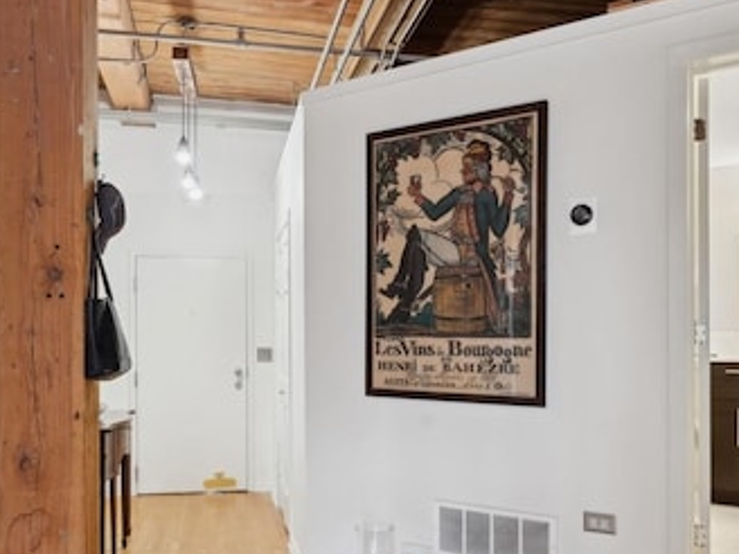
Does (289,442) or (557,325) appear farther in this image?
(289,442)

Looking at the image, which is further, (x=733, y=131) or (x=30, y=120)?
(x=733, y=131)

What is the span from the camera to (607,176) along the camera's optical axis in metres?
2.85

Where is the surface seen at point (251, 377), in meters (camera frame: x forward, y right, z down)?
(5.62, -0.97, 0.83)

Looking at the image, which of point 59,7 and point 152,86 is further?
point 152,86

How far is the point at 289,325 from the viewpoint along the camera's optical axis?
4.35 m

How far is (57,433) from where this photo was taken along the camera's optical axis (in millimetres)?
2418

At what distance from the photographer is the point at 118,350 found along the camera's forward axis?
253cm

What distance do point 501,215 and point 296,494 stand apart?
1994 millimetres

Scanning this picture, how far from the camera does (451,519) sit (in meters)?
3.04

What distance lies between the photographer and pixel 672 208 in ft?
8.85

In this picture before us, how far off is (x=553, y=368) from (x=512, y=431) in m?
0.32

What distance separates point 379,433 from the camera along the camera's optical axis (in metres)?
3.26

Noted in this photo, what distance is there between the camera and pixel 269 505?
16.9ft

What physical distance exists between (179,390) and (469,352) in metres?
3.16

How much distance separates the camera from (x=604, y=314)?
2794 millimetres

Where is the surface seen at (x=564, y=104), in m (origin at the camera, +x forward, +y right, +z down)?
(2.96, 0.79, -0.69)

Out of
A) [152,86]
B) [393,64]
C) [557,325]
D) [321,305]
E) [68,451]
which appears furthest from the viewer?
[152,86]

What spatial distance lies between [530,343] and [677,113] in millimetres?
1024

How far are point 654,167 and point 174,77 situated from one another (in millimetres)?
3527

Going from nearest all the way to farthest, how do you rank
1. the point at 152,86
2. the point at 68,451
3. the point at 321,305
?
the point at 68,451 → the point at 321,305 → the point at 152,86

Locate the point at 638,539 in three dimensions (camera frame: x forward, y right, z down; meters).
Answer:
(2.64, 1.03, 1.01)

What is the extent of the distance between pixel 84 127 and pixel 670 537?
263 cm
